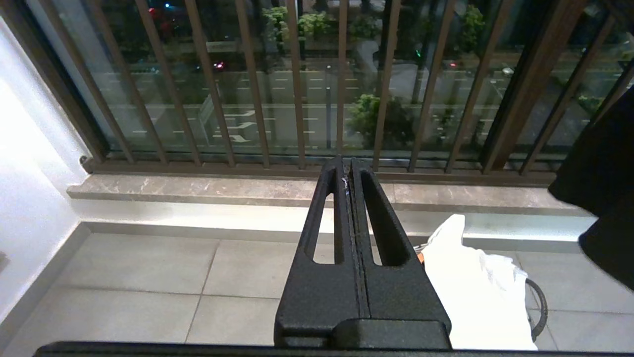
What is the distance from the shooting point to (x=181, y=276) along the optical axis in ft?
3.969

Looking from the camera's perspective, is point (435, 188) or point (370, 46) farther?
point (435, 188)

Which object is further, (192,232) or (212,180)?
(192,232)

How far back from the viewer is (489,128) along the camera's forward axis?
102.6 cm

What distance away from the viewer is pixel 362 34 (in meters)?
0.834

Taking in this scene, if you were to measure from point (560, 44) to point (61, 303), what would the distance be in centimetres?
173.4

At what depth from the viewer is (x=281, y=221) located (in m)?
1.236

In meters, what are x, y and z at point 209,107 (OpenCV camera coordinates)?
(-0.339, -0.226, 1.020)

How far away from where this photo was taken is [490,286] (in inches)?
29.89

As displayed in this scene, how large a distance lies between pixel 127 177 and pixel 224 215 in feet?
1.237

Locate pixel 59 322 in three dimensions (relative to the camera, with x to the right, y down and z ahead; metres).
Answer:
(-0.881, 0.487, 1.097)

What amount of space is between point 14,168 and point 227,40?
0.839 meters

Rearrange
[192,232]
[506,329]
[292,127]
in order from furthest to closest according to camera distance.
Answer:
[192,232] > [292,127] > [506,329]

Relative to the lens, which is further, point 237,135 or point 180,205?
point 180,205

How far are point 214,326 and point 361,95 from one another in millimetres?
884

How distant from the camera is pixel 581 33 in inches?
31.25

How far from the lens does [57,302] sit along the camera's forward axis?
114.8 cm

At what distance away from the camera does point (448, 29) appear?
2.635 feet

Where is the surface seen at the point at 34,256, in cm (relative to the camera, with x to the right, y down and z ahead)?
(-100.0, 27.0, 113.6)

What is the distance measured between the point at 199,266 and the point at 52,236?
549mm

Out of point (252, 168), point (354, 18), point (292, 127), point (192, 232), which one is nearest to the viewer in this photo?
point (354, 18)

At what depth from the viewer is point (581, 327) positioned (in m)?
1.046

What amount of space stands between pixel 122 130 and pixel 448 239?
1.113 m
